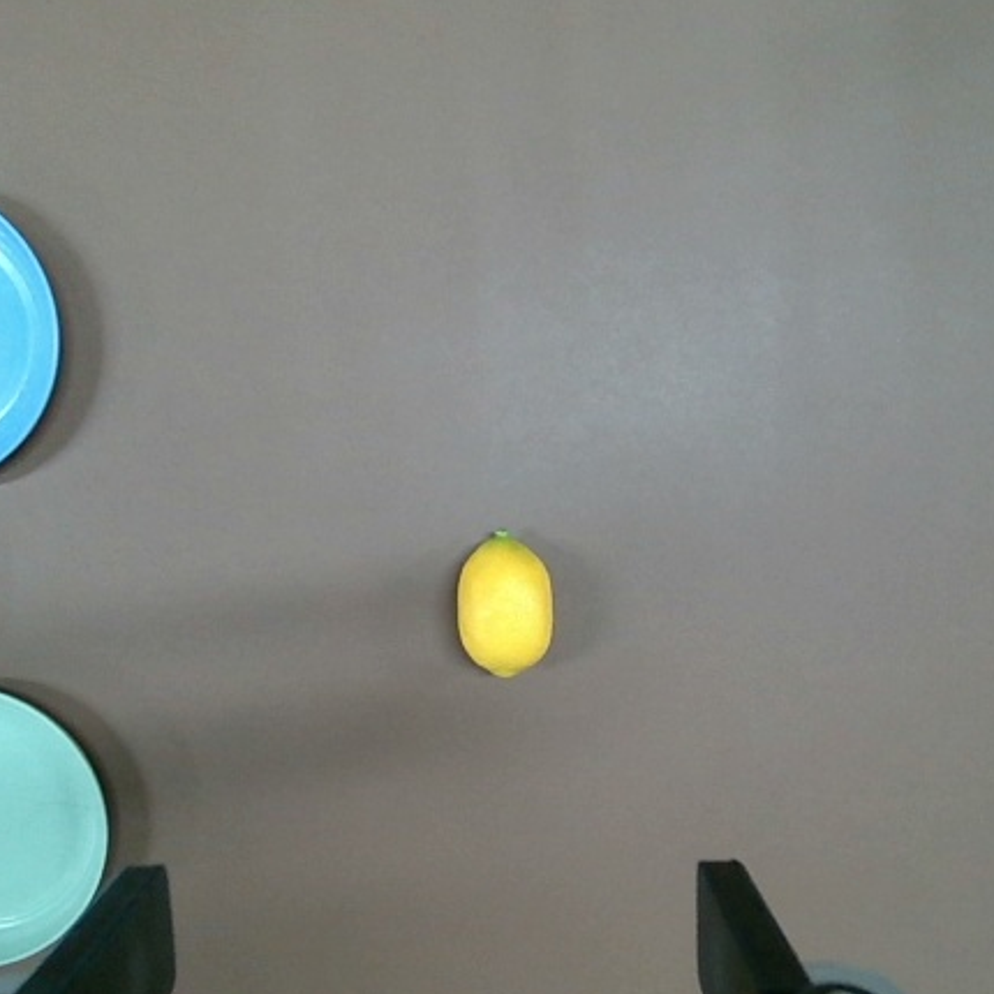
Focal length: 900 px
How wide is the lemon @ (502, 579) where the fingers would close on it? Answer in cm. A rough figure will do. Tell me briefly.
The physical width of the lemon @ (502, 579) comes out to 6 cm.
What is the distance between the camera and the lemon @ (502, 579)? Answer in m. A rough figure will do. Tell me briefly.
Seen from the camera, the lemon @ (502, 579) lies at a depth of 0.55 m.
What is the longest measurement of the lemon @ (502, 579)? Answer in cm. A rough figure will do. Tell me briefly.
The longest measurement of the lemon @ (502, 579) is around 9 cm.
